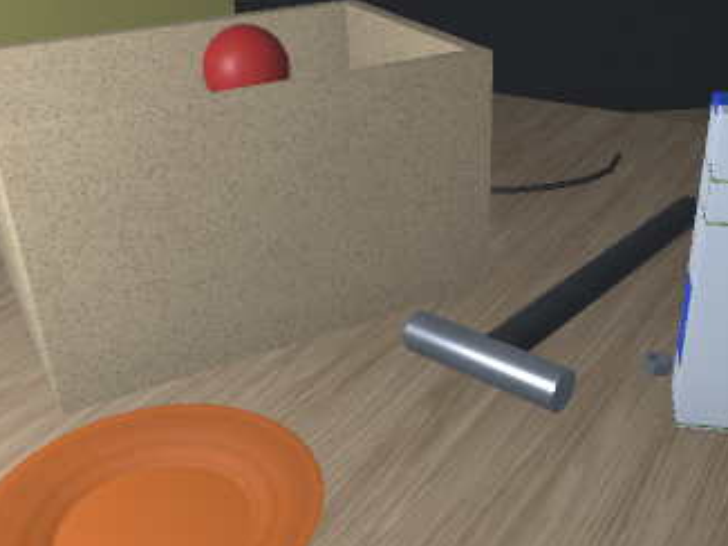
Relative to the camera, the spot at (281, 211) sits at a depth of 559 mm.
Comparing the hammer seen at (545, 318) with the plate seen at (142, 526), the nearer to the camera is the plate.
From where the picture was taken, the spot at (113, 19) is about 1100 mm away.
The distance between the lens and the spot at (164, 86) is 690 mm.
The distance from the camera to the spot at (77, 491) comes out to 475 mm.
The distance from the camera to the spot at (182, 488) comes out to 475 mm.
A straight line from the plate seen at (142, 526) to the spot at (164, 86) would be 356 mm long.
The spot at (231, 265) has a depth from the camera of 559 mm.
